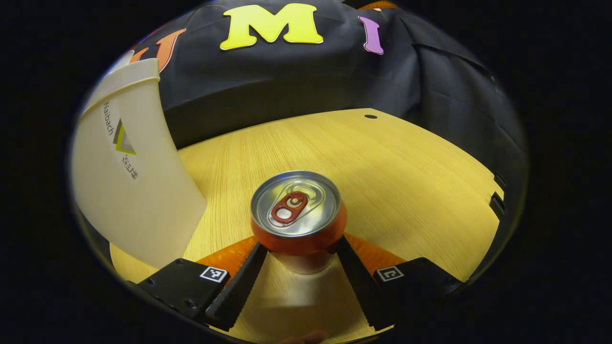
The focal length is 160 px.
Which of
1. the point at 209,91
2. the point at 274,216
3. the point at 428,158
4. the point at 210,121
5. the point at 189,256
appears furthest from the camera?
the point at 210,121

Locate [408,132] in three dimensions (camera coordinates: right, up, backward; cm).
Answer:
(32.4, 15.4, -38.2)

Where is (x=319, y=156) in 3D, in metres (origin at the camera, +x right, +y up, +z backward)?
(0.029, 0.043, -0.300)

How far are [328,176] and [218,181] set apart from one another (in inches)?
8.21

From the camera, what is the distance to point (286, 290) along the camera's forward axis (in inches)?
4.43

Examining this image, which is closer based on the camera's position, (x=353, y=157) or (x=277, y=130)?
(x=353, y=157)

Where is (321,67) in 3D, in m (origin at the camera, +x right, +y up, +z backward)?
(0.058, 0.433, -0.405)

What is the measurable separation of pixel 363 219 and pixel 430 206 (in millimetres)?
119

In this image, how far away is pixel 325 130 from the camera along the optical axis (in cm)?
40.0

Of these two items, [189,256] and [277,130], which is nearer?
[189,256]

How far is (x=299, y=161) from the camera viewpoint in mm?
293

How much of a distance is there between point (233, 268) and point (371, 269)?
3.59 inches

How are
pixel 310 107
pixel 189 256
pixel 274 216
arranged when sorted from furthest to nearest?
pixel 310 107 > pixel 189 256 > pixel 274 216

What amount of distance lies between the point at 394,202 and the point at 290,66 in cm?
50.7

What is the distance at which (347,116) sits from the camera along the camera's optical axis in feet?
1.604

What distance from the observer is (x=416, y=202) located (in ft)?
0.600

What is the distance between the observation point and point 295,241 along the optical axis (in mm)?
70

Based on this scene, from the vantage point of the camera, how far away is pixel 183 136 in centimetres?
38.4

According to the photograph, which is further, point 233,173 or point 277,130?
point 277,130

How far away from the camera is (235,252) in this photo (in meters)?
0.099

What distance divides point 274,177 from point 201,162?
1.168 ft

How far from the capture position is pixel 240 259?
89mm

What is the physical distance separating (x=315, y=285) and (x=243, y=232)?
4.58 inches
